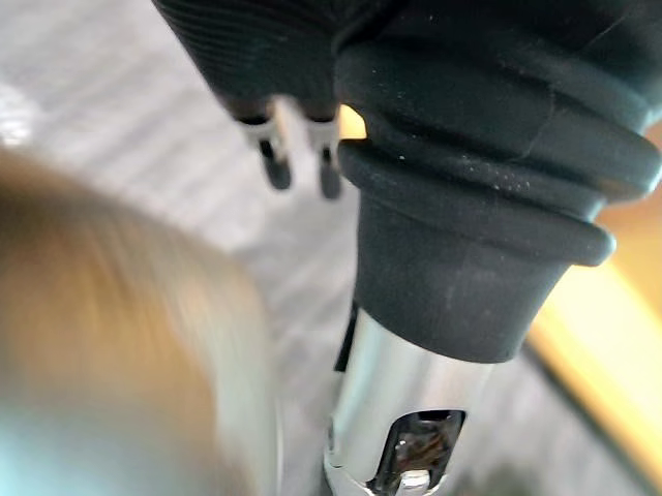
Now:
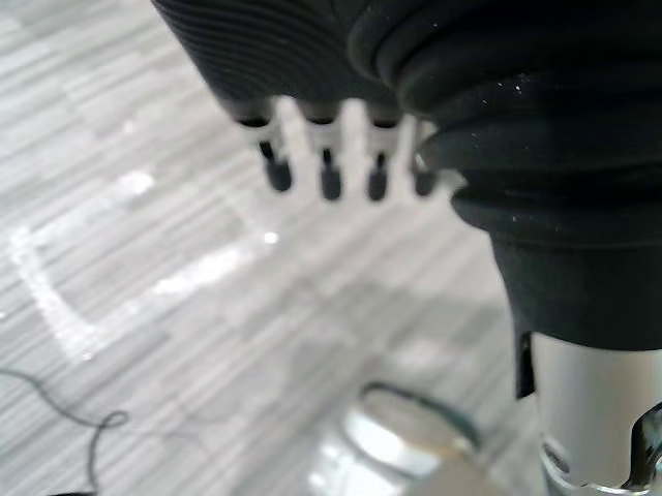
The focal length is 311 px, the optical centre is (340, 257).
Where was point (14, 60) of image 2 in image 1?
out of view
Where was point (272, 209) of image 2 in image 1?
[31, 82]
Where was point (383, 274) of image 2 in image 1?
[169, 162]
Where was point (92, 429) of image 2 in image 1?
out of view
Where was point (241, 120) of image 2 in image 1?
on the gripper
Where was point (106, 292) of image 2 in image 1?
out of view
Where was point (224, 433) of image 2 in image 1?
out of view
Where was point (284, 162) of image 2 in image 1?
on the gripper
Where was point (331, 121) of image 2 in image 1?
on the gripper
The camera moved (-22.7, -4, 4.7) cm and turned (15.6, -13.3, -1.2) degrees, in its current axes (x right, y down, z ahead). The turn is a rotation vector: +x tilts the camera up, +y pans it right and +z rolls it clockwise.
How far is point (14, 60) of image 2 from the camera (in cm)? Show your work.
Match in image 1: out of view, so can't triangulate
Depth by eye ≈ 82.2 cm
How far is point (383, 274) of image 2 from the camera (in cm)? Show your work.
Match in image 1: (169, 162)
Lens distortion: small
With the camera's turn undone = (169, 162) rotated by (-15.6, 13.3, 1.2) degrees = (260, 252)
Shift in x = 260 − 383 = -123 px
Pixels from centre = 260 − 340 = -80 px
Depth = (focal length × move right − pixels from centre × move ahead) / shift = (311 × (-22.7) − (-80) × 4.7) / (-123) = (-7059.7 − (-376)) / (-123) = -6683.7 / (-123) = 54.3 cm
